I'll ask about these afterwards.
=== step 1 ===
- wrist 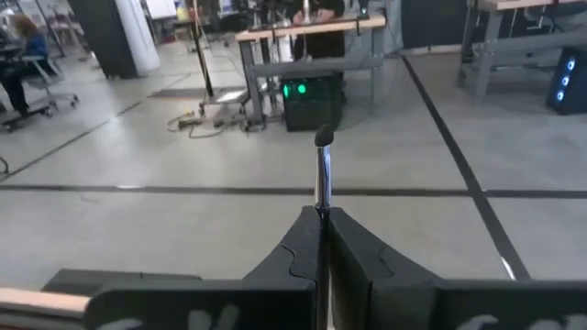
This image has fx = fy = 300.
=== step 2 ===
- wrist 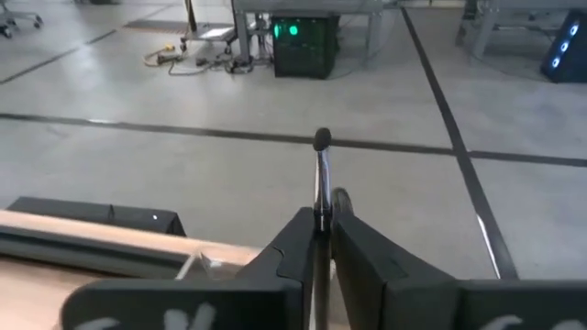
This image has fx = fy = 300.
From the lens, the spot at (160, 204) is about 1.43 m away.
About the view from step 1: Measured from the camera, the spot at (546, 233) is 1.37 m away.
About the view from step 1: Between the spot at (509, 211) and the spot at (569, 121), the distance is 1.32 m.
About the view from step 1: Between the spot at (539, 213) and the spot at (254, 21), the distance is 2.57 m.
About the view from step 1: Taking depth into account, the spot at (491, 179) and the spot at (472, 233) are 0.52 m apart.
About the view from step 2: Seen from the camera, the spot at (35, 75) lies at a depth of 2.66 m.
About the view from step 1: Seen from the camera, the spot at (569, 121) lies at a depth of 2.22 m.
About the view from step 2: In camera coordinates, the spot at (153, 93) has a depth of 2.34 m.
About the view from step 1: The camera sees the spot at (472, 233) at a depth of 1.43 m.
